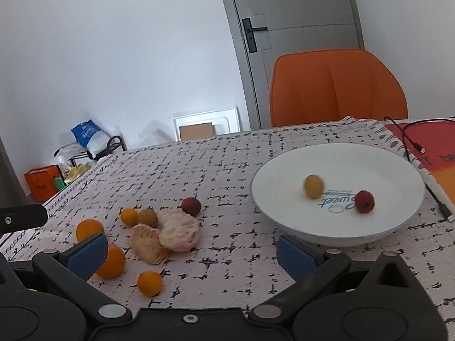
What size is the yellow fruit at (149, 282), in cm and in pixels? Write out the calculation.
Actual size: about 2.4 cm
Endpoints: (140, 273), (159, 292)
Size in pixels = sqrt((159 - 140)^2 + (292 - 273)^2) = 27 px
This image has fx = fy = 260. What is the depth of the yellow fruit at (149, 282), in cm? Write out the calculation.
Distance = focal length * actual size / size in pixels = 260 * 2.4 / 27 = 23.1 cm
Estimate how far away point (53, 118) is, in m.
2.157
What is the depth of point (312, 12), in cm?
134.0
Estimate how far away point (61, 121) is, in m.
2.153
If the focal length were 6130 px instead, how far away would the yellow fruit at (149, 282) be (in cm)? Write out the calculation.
Distance = focal length * actual size / size in pixels = 6130 * 2.4 / 27 = 544.9 cm
